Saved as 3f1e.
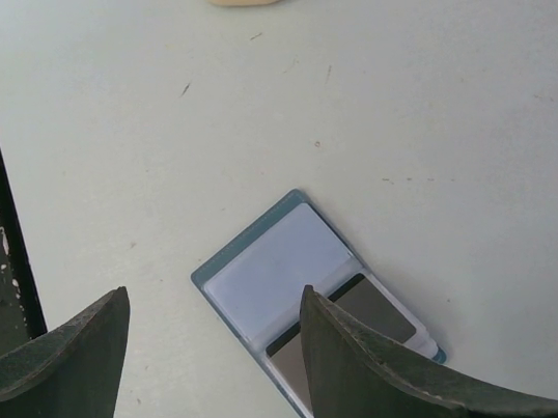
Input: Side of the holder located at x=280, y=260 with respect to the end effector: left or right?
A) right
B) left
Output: A) right
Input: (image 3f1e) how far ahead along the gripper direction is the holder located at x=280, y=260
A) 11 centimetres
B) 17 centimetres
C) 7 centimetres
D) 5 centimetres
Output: A) 11 centimetres
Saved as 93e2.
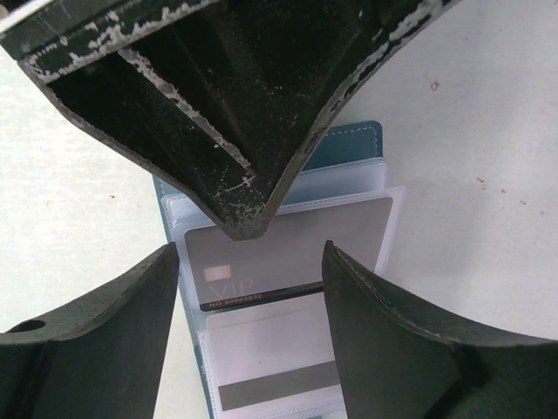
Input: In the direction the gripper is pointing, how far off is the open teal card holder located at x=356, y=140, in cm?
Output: 5 centimetres
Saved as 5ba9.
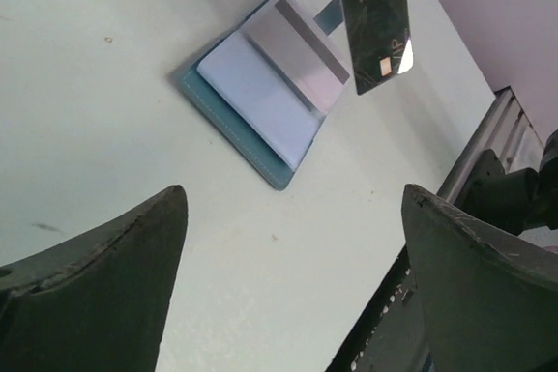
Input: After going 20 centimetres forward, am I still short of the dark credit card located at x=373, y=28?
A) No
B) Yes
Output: A) No
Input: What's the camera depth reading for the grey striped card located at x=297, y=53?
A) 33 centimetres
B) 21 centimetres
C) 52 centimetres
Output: A) 33 centimetres
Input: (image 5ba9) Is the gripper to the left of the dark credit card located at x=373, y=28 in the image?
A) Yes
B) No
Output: A) Yes
